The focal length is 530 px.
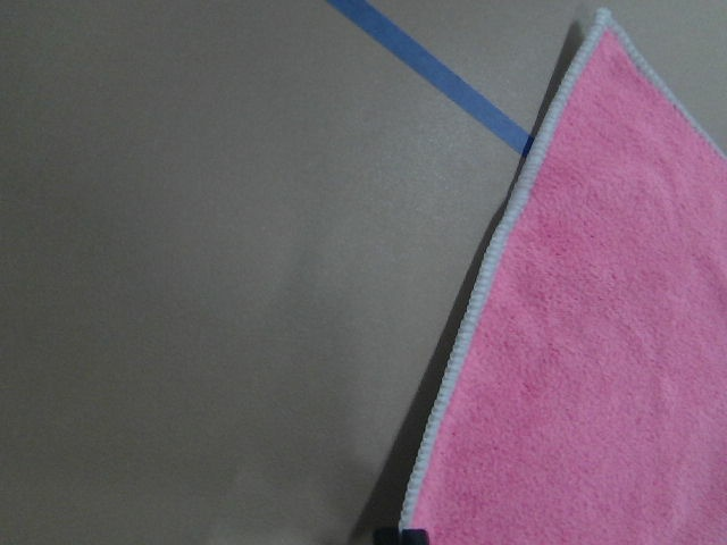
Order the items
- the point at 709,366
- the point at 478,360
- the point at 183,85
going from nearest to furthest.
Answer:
the point at 183,85
the point at 478,360
the point at 709,366

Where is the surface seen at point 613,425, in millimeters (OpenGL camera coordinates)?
(103, -62, -217)

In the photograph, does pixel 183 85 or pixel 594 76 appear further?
pixel 594 76

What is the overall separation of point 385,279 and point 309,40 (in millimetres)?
83

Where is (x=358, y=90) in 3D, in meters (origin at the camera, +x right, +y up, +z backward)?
(-0.002, 0.063, -0.180)

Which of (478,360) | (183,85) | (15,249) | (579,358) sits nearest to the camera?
(15,249)

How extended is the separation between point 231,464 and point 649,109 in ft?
0.774

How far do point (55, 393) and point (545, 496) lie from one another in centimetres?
16.9

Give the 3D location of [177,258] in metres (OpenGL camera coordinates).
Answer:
(-0.053, 0.005, -0.150)

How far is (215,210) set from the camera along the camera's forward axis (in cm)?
15.6

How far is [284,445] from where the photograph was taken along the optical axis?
0.159 m

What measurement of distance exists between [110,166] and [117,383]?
0.193ft

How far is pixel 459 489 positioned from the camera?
18.1 cm

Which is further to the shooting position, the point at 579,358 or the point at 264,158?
the point at 579,358

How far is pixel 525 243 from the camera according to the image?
202 mm

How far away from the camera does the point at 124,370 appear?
142 millimetres

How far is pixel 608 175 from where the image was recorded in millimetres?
226

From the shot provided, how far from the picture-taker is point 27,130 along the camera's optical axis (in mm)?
136

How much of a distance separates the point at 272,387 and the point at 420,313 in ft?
0.188

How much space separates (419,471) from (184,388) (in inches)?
3.12

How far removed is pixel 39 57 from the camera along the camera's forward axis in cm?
13.9

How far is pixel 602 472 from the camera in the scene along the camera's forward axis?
0.696ft
